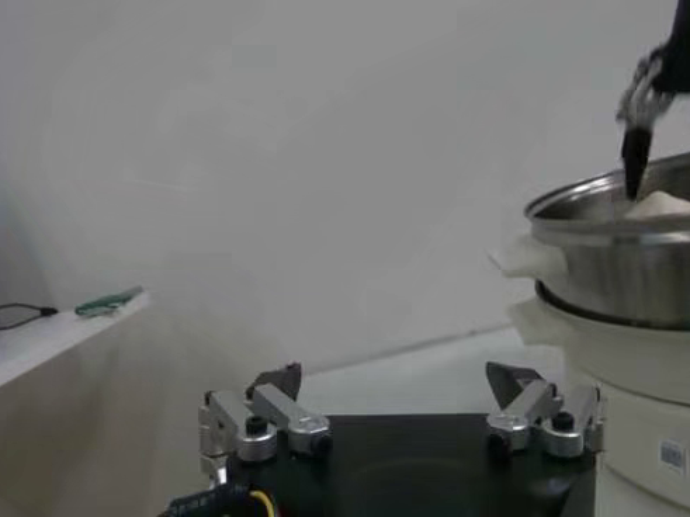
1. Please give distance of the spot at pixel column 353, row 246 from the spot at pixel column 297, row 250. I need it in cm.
About 8.8 cm.
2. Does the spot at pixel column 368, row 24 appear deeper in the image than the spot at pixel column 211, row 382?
No.
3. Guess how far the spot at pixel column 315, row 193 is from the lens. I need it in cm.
About 71.0 cm.
